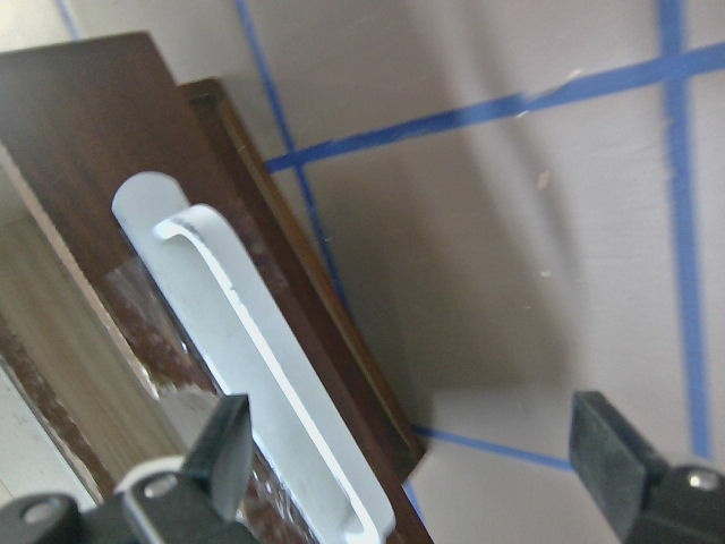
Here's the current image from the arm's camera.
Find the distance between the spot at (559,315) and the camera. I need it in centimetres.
30.2 cm
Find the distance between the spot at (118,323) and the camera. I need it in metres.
0.196 m
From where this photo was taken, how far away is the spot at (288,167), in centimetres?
38.0 cm
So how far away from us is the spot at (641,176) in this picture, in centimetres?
23.9 cm
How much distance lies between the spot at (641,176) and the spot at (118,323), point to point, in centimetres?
22.9 cm
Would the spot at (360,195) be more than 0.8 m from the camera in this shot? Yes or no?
no
